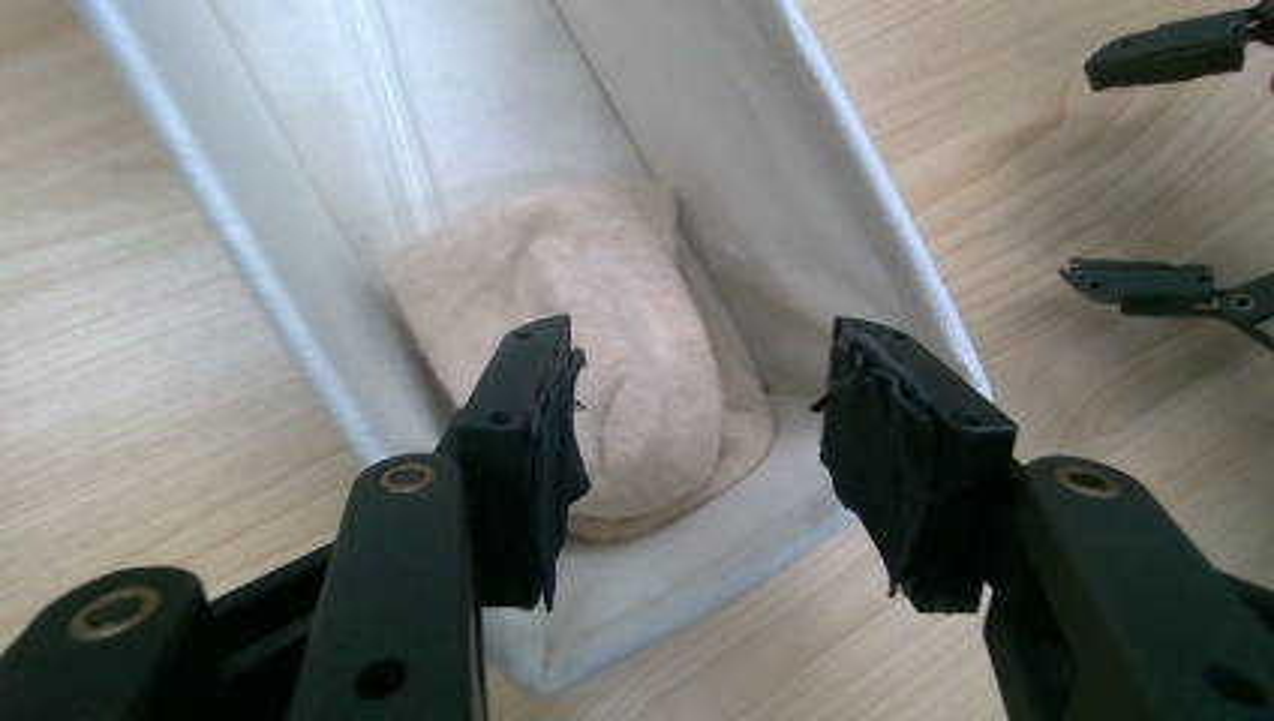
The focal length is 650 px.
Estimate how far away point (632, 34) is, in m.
0.176
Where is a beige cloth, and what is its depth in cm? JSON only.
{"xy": [563, 250], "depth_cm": 16.9}
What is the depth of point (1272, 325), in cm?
22.7
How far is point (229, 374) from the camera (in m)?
0.185
